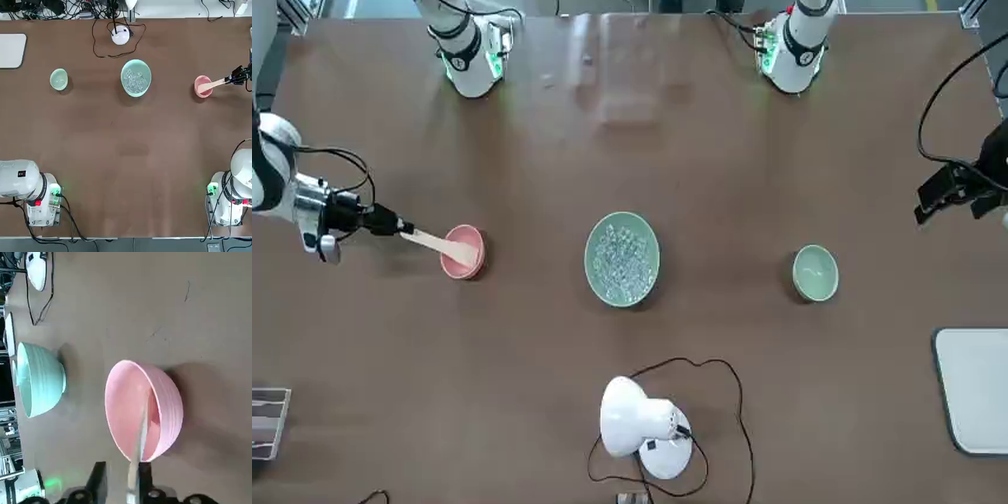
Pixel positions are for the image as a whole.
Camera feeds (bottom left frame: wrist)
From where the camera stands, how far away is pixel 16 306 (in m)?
1.242

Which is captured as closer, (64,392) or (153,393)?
(153,393)

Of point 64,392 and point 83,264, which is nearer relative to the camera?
point 83,264

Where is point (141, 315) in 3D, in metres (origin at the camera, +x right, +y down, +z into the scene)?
(0.022, -0.086, 0.338)

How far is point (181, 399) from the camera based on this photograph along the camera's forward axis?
28.2 cm

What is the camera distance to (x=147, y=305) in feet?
1.065

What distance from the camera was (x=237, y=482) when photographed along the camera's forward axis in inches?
8.86

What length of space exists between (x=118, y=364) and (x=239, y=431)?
0.148 metres

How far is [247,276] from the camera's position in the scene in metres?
0.202

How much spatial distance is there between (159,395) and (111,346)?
20.8 centimetres

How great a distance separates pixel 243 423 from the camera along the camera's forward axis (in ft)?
0.706

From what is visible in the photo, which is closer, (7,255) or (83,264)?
(83,264)

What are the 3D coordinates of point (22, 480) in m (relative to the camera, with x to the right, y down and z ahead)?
(-0.480, 0.476, 1.123)

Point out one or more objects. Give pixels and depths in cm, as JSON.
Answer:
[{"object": "spoon", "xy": [140, 436], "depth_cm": 23.6}]

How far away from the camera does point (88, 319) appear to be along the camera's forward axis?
1.626 feet

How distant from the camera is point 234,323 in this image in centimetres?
21.6

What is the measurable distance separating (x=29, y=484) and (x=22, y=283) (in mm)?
891

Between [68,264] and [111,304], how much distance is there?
9.12 inches
